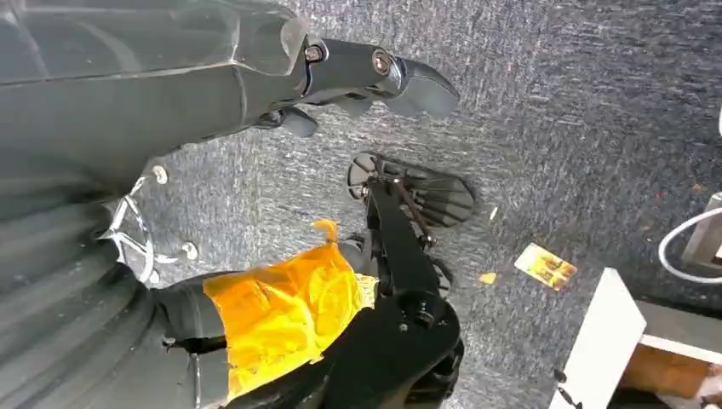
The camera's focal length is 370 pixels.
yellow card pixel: (545, 267)
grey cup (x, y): Grey cup not found
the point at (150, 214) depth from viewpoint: 97.6 cm
